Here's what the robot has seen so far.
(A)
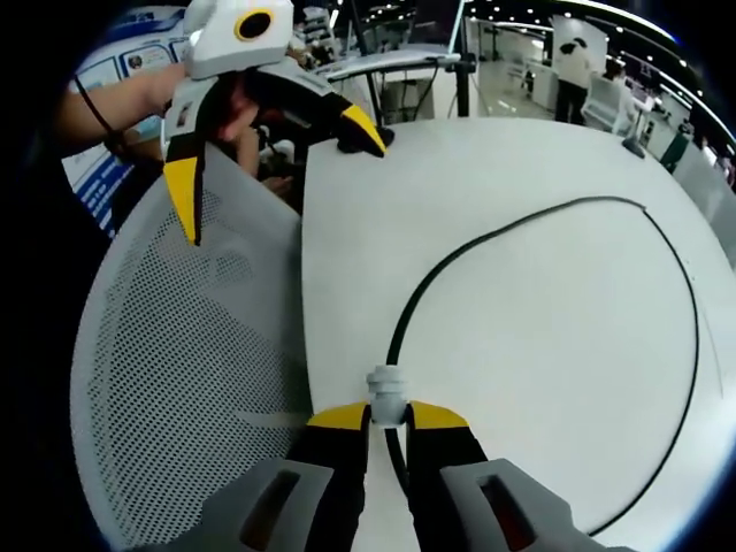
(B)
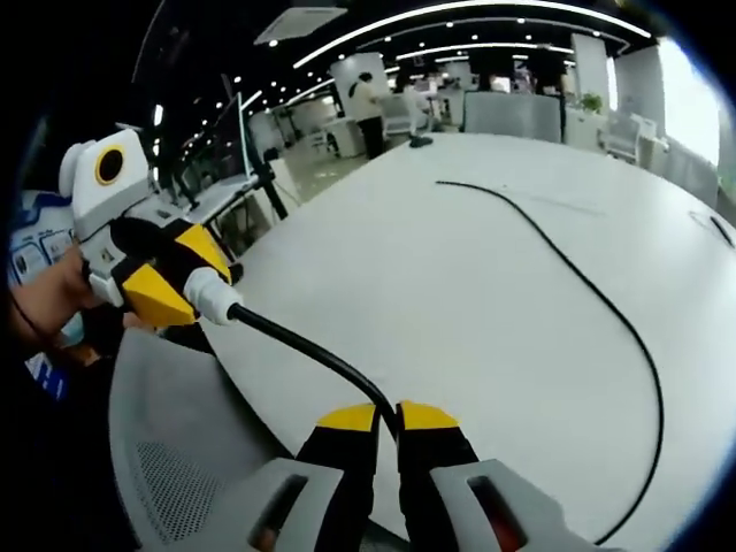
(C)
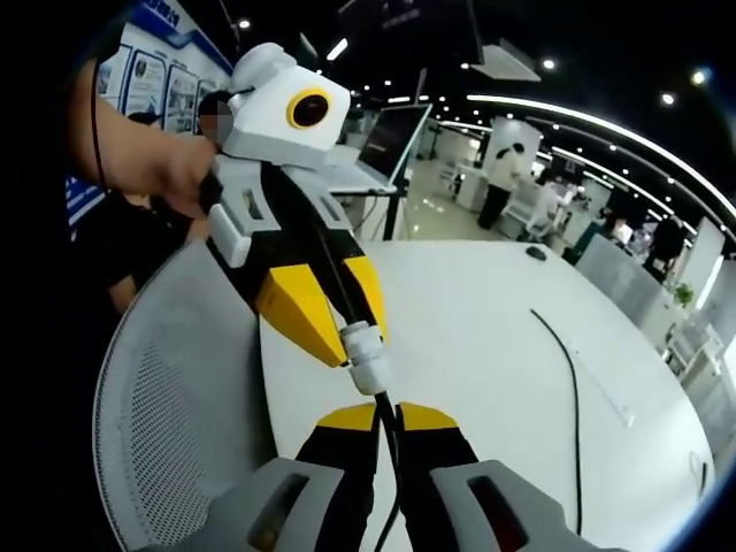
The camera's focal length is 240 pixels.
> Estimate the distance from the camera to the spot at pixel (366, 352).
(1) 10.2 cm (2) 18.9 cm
1
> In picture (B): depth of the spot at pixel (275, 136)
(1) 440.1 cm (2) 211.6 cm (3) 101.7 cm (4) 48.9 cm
1
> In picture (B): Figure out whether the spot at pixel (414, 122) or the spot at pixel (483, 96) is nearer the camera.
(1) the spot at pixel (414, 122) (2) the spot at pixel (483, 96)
2
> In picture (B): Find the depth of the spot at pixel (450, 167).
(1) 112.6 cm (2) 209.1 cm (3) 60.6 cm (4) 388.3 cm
3
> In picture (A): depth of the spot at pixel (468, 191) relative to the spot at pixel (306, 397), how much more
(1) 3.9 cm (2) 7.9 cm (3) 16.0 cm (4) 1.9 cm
2
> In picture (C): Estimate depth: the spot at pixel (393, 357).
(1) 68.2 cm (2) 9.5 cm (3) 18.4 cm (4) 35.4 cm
4
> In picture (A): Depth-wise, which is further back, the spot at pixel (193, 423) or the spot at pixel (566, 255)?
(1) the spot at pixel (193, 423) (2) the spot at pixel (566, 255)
2
